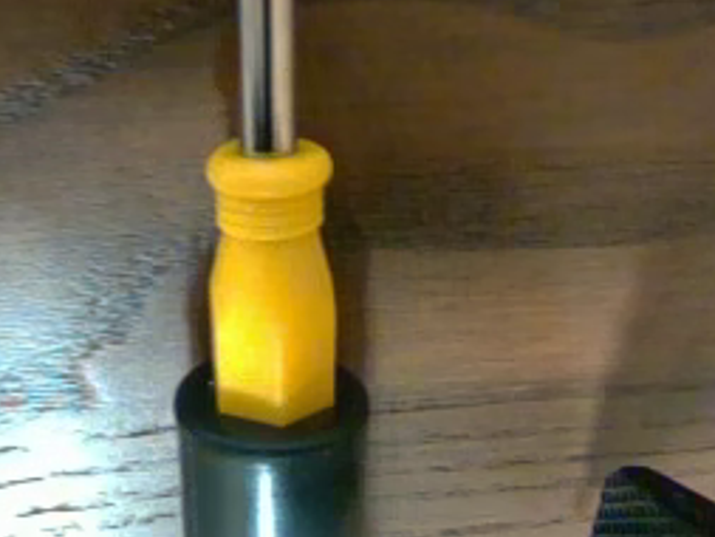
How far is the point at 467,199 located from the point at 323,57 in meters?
0.020

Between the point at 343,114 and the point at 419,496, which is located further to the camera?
the point at 419,496

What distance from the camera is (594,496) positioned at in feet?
0.369

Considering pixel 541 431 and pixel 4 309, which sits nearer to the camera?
pixel 4 309

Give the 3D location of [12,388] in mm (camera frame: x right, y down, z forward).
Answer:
(-35, 13, 91)

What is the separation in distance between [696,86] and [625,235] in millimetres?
16

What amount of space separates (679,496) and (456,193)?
1.34 inches

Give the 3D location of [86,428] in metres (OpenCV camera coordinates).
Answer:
(-0.029, 0.017, 0.095)

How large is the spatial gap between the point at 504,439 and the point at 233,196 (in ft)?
0.152

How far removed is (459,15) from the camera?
8.5 centimetres

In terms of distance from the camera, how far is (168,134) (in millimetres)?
83

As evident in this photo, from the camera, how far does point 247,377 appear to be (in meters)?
0.081

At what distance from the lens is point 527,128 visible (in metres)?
0.091

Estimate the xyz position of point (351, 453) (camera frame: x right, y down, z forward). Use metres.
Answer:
(-0.001, 0.017, 0.085)

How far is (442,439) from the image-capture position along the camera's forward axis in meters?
0.105

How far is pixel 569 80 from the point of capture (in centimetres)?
9.0

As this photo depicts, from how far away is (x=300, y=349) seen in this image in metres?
0.081

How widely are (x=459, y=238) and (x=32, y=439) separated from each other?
0.159 feet

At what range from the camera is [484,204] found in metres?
0.094
